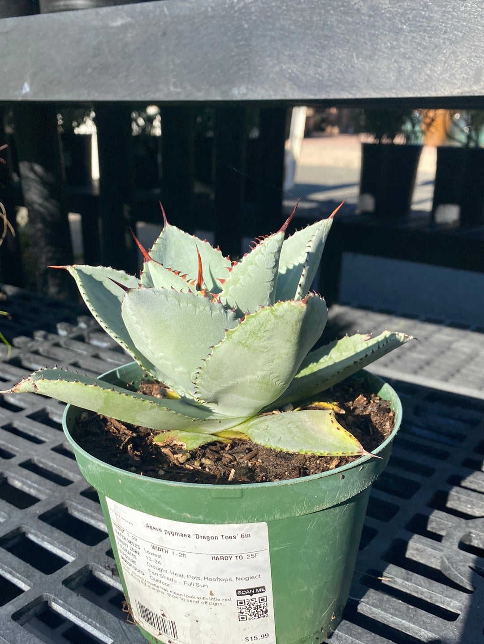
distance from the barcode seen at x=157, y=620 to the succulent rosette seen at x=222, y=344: 5.7 inches
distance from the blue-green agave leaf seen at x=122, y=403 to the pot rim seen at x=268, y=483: 3.1 inches
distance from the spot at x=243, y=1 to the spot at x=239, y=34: 0.6 inches
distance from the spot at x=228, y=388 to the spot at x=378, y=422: 3.6 inches
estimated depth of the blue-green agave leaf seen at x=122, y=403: 15.3 inches
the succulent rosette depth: 14.6 inches
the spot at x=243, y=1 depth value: 14.8 inches
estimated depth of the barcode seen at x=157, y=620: 16.1 inches
